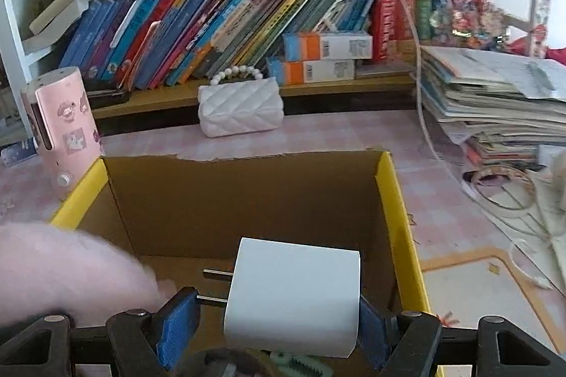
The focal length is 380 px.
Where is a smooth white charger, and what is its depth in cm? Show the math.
Position in the image: (293, 295)
Edges: (229, 291), (359, 306)
Size in pixels = √((359 - 229)² + (306 - 291)²) = 131 px
True size ≈ 4.5 cm
Depth = focal length × true size / size in pixels = 380 × 4.5 / 131 = 13.1 cm
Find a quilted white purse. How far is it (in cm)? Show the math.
Position in the image: (241, 108)
Edges: (199, 105), (279, 94)
Size in pixels = √((279 - 199)² + (105 - 94)²) = 81 px
True size ≈ 11.8 cm
Depth = focal length × true size / size in pixels = 380 × 11.8 / 81 = 55.4 cm
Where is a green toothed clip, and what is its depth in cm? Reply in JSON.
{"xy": [303, 371], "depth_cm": 24.9}
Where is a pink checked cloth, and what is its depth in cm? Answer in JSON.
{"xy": [326, 138], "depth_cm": 53.1}
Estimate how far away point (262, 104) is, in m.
0.529
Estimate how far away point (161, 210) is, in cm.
32.0
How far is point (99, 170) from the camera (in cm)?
28.8
